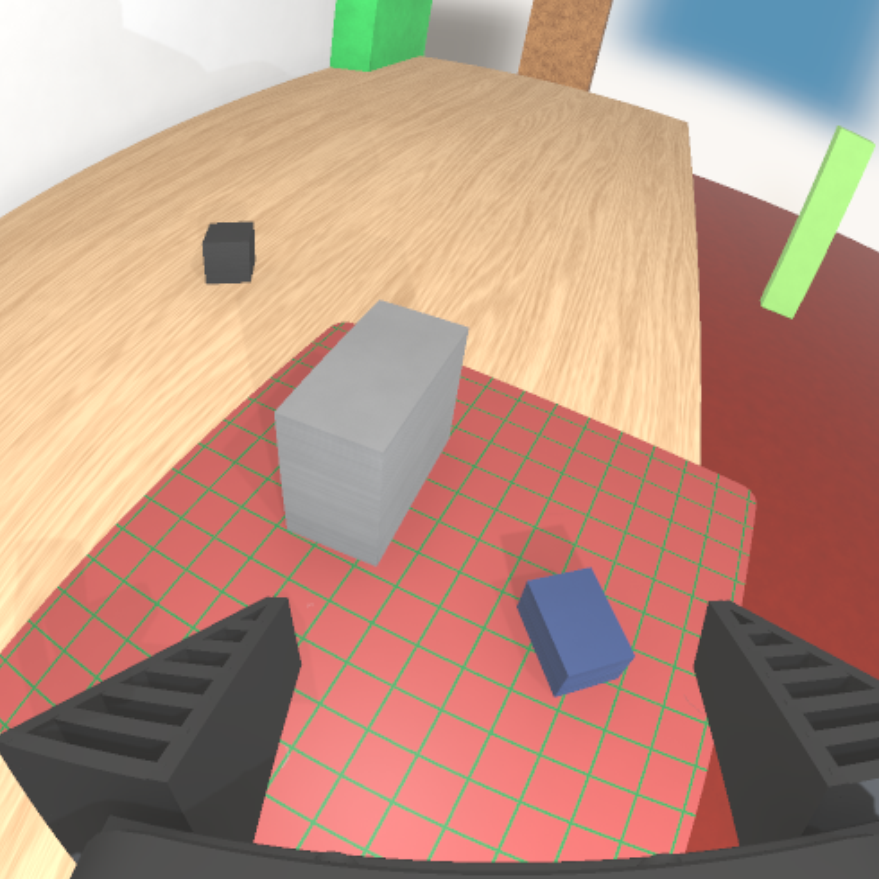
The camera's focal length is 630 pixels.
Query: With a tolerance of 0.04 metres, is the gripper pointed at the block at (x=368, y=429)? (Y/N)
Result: N.
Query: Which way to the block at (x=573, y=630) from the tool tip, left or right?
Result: Right.
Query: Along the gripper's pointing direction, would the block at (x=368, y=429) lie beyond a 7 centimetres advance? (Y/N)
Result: Y.
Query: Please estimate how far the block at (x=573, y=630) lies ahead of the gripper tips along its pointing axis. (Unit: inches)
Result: About 5.9 inches.
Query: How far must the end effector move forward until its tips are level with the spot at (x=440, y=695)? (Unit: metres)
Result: About 0.131 metres.
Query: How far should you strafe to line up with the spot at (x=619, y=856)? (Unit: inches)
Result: 2.2 inches to the right.
